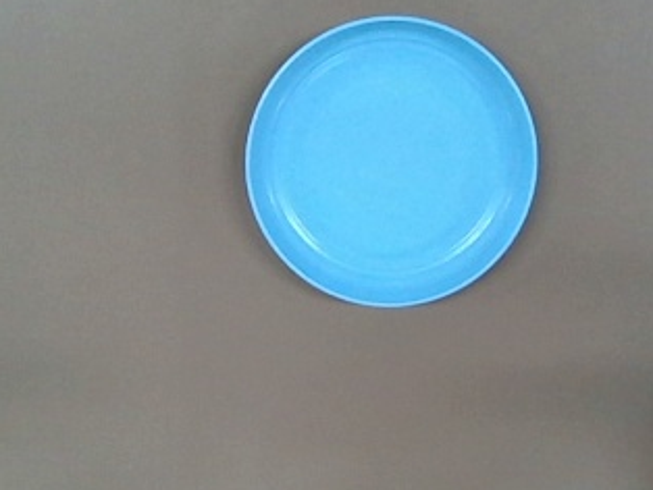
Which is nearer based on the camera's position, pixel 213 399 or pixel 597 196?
pixel 597 196

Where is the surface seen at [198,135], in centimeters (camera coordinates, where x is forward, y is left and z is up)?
(57.0, 8.9, 7.6)

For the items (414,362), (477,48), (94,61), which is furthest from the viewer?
(414,362)

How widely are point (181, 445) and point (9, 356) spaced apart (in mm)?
149

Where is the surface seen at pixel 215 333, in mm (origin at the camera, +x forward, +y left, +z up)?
(603, 83, -67)

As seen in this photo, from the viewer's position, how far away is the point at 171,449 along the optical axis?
0.627 metres

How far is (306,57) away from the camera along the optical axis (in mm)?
540

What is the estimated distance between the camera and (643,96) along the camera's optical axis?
0.550 m

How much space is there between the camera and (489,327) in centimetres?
59.2

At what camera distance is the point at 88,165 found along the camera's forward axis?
57.8 centimetres

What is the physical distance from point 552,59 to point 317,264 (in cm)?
21.3

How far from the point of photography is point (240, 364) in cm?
60.8

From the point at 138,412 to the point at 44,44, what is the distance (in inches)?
10.99

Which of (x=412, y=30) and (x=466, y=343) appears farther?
(x=466, y=343)

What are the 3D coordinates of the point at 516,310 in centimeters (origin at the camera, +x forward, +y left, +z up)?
(58.9, -14.0, -4.8)

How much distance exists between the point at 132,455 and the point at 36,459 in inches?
3.07

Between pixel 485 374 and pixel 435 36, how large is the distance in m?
0.249

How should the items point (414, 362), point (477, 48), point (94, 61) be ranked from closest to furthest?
point (477, 48) < point (94, 61) < point (414, 362)

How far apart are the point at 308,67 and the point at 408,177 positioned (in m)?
0.101

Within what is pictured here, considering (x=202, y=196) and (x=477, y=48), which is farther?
(x=202, y=196)

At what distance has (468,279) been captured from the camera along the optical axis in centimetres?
56.6

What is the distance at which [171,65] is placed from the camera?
0.560 meters

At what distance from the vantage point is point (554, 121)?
21.93 inches
